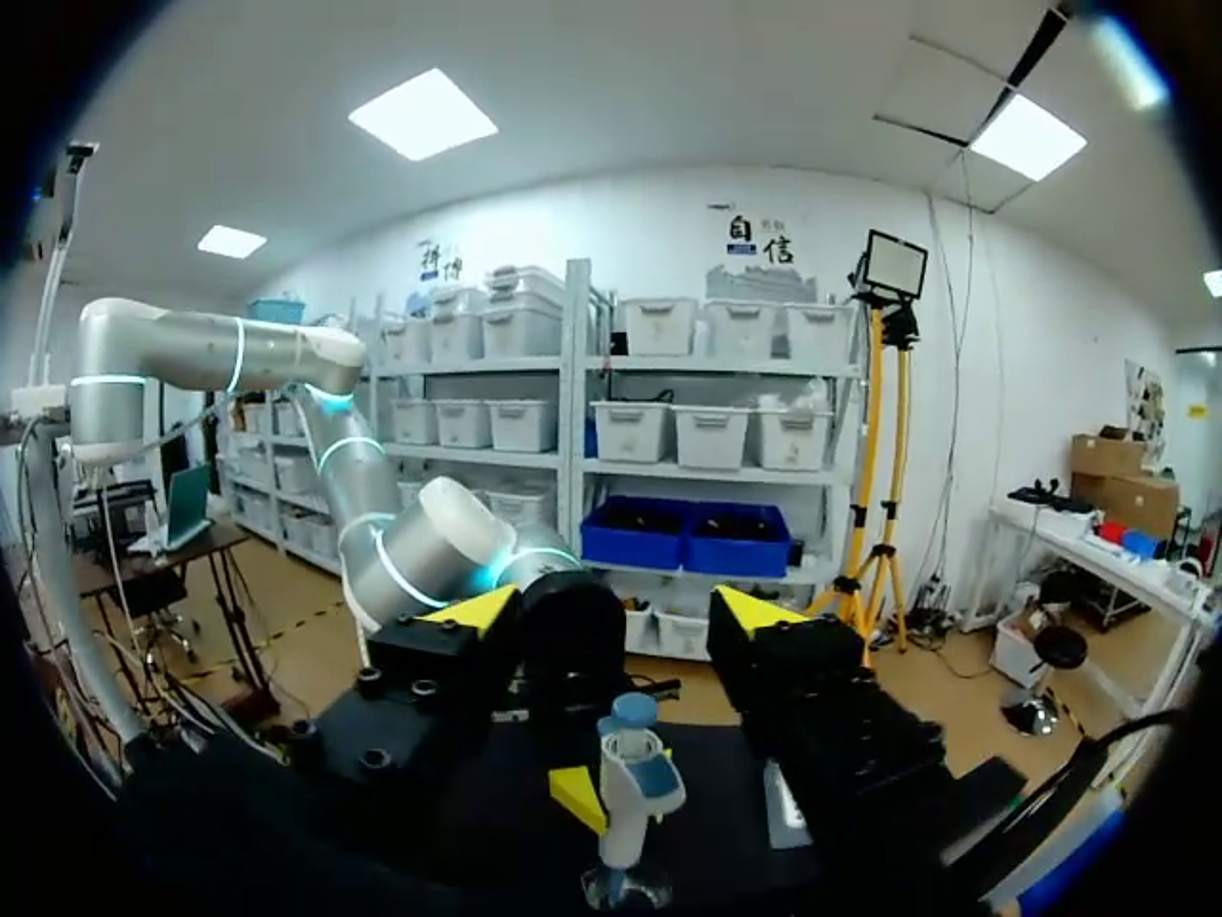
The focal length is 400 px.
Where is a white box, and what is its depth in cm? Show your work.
Position in the image: (711, 430)
Endpoints: (678, 436), (745, 436)
Size in the image = 745 - 678 = 67 px
True size: about 24.6 cm
Depth = focal length * true size / size in the image = 400 * 24.6 / 67 = 146.9 cm
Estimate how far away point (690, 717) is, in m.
1.317
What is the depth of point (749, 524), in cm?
178.5
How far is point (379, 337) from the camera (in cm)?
188.4
